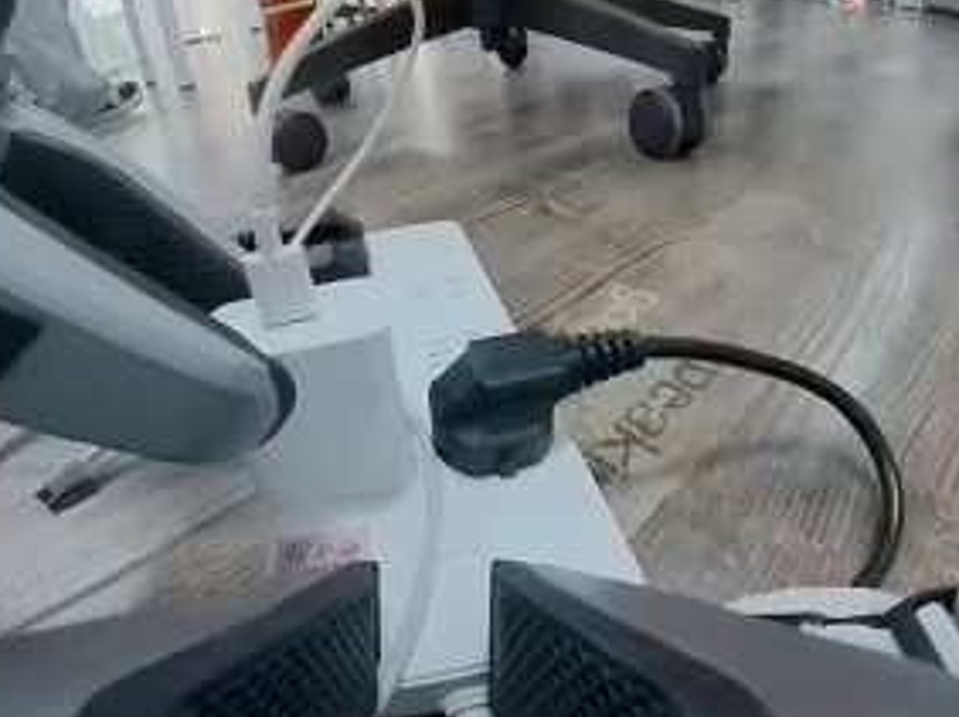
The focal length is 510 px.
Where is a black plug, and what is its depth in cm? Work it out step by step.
Pixel: (501, 389)
Opposite edges: (535, 334), (535, 463)
Apparent size = 463 - 334 = 129 px
True size ≈ 3.5 cm
Depth = focal length × true size / apparent size = 510 × 3.5 / 129 = 13.8 cm
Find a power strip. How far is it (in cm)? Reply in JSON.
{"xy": [426, 280], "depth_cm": 22.6}
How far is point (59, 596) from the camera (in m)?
0.14
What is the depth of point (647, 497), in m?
0.15
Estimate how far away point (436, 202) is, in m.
0.39
